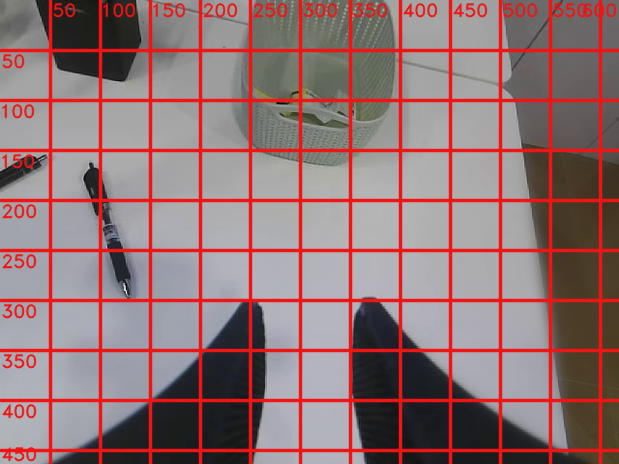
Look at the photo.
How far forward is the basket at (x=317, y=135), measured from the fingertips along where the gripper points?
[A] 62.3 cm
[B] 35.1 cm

B

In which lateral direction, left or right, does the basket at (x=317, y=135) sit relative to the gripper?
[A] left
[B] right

B

